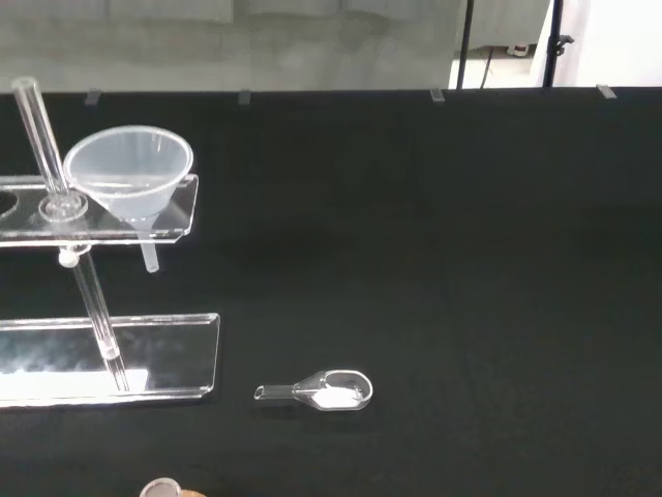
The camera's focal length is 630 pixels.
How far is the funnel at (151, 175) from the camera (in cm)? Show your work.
Real size ≈ 7.6 cm
Edge pixels: (110, 213), (187, 143)
Size in the image = √((187 − 110)² + (213 − 143)²) = 104 px
Depth = focal length × real size / size in the image = 630 × 7.6 / 104 = 46.0 cm
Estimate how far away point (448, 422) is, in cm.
56.7
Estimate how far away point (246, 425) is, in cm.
55.9
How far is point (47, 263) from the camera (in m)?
0.710
